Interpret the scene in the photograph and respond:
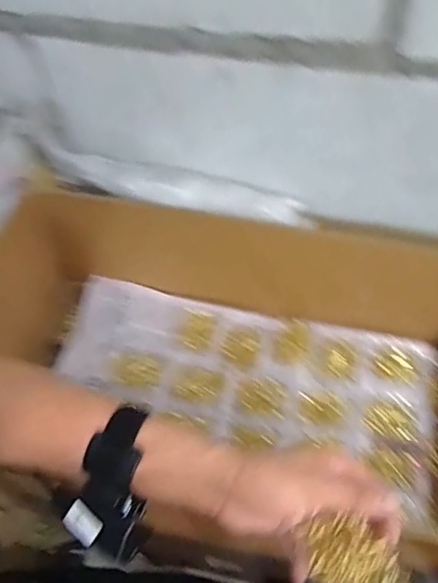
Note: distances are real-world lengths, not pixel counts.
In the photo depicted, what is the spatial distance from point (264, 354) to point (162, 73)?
35.0 cm

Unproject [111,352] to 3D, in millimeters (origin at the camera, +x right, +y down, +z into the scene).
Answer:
(-136, 86, 633)

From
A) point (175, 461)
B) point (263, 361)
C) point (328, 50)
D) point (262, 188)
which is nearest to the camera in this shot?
point (175, 461)

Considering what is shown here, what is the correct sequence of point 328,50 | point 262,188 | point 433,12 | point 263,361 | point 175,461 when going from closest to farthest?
point 175,461, point 433,12, point 328,50, point 263,361, point 262,188

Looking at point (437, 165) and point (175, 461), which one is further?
point (437, 165)

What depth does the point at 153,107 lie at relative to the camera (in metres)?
0.68

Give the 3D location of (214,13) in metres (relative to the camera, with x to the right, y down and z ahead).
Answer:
(0.002, -0.271, 0.580)

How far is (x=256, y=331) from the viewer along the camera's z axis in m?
0.66

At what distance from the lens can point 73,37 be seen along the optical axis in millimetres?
648

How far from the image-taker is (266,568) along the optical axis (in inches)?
21.84

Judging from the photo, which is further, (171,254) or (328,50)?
(171,254)

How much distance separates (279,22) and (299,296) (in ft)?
0.95

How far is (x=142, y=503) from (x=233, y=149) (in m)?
0.48

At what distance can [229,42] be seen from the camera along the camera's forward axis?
1.951ft

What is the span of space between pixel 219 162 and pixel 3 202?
269mm

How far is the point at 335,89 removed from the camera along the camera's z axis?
1.932 ft

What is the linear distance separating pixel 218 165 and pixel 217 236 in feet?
0.44

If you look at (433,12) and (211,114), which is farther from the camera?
(211,114)

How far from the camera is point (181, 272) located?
650 millimetres

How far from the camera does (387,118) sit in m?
0.59

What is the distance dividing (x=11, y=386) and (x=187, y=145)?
18.02 inches

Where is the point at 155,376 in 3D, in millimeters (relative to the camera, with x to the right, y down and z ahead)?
(-79, 114, 611)

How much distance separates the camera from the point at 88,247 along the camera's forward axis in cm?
66.0
